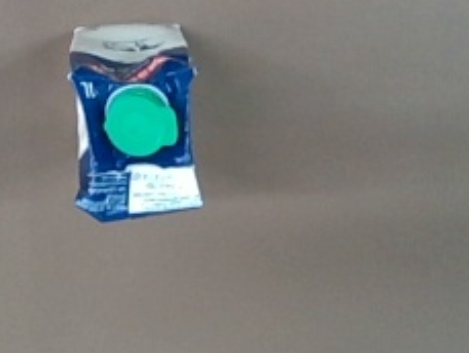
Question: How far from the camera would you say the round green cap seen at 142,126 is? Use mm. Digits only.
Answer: 378

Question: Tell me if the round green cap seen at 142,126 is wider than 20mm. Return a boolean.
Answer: true

